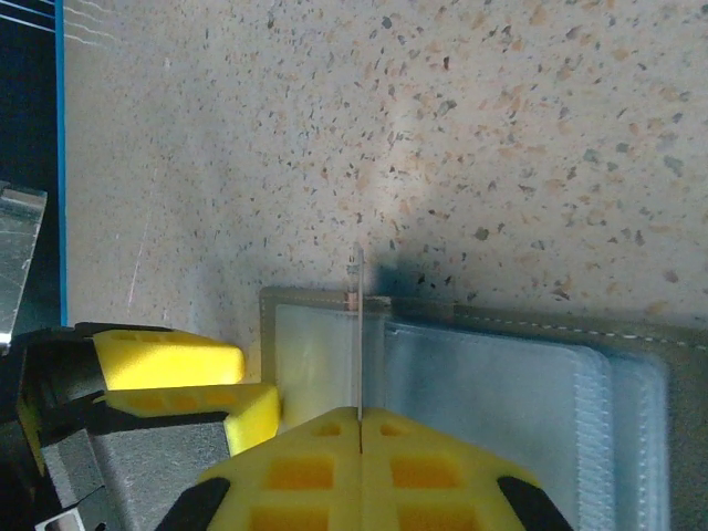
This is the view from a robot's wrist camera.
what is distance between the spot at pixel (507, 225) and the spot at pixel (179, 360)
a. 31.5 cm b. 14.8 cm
b
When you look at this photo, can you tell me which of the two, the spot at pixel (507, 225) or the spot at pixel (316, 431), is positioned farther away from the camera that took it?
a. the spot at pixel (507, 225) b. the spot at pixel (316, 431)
a
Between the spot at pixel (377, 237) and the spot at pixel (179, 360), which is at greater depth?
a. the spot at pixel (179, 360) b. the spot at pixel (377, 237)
a
